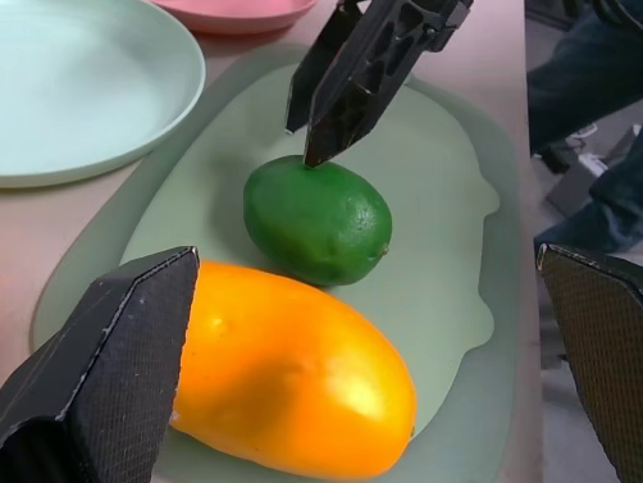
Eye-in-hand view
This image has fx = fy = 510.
Input: What distance separates the point at [4, 8] from the camera?
Output: Roughly 286mm.
Input: How far away does the point at [187, 253] sit from the point where this was shot?
Output: It's about 98mm away.
Input: Could you estimate how far the point at [155, 326] is from the camera?
Output: That's 77mm.
Input: Give the depth of the point at [191, 205] relative to the camera.
Output: Estimated at 218mm.
Input: What's the difference between how far the point at [214, 72] is and how far the point at [387, 302] is from the camera?
Output: That's about 83mm.
Input: From the point at [155, 326], how far is the point at [4, 8]?
Output: approx 303mm
